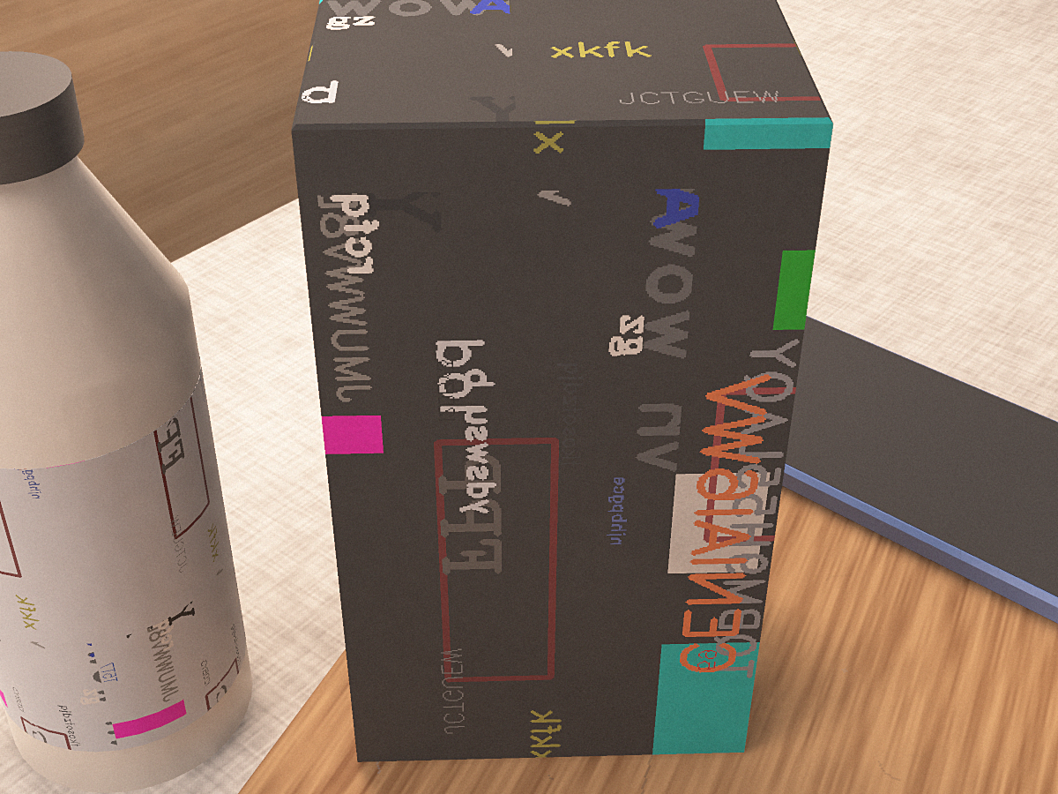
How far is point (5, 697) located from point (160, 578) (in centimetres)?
5.7

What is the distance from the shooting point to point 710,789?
1.106 feet

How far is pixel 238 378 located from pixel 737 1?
242mm

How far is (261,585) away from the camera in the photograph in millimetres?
395

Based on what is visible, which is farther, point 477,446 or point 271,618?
point 271,618

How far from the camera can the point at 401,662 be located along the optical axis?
12.68 inches

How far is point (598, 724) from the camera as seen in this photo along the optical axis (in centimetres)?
33.7

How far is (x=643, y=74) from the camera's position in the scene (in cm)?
26.0

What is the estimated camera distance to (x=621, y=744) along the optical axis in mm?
341

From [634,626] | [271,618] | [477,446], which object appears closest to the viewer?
[477,446]

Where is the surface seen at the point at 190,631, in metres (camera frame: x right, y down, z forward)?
(-0.076, 0.053, 0.323)

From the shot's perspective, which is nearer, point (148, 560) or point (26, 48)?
point (148, 560)

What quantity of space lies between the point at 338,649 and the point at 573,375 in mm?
136

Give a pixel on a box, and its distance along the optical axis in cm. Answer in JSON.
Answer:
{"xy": [555, 360], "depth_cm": 27.4}

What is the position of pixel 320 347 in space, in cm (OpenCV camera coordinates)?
(-3.9, -0.9, 27.0)

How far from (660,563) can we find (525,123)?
107 mm

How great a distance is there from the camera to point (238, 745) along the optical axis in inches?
13.81

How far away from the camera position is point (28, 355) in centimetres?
26.9
